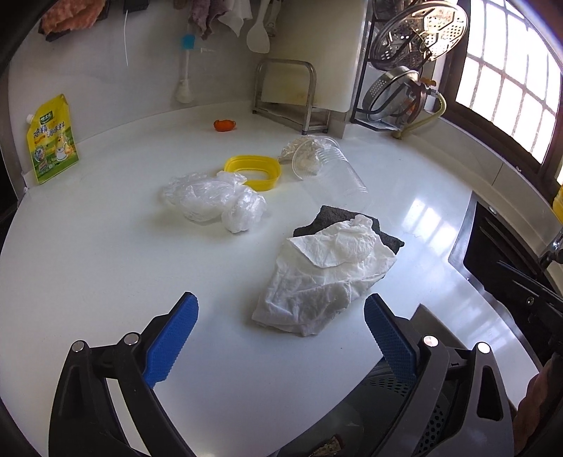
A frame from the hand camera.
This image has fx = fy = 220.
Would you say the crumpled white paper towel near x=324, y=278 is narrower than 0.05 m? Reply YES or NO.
NO
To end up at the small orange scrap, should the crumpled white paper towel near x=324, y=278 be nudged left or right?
left
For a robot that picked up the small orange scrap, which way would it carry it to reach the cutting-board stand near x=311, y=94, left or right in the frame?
right
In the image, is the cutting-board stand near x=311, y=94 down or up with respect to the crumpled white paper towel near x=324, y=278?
up
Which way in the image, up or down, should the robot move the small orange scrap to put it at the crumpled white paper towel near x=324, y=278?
down
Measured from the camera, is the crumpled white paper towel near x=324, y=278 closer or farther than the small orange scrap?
closer
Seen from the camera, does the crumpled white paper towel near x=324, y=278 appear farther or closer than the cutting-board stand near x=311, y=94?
closer
